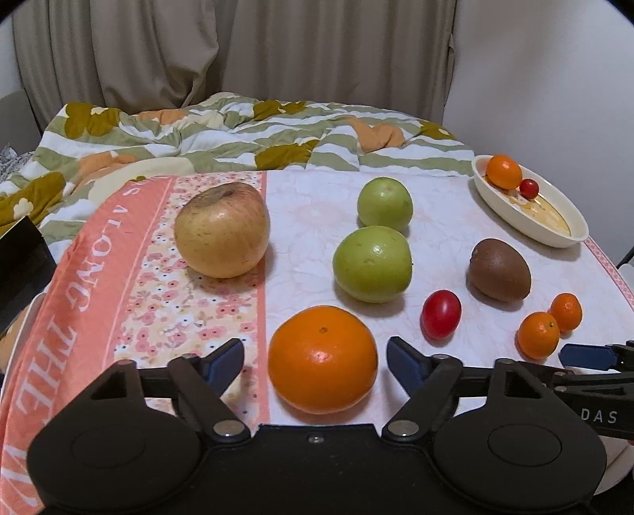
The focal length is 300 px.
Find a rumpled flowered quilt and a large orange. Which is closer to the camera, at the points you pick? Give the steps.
Rumpled flowered quilt: at (238, 135), depth ~ 82.5 cm
Large orange: at (323, 359), depth ~ 12.4 cm
Comparison: 12.4 < 82.5
Answer: large orange
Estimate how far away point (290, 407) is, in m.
0.156
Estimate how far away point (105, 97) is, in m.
0.893
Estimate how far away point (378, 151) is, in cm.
83.6
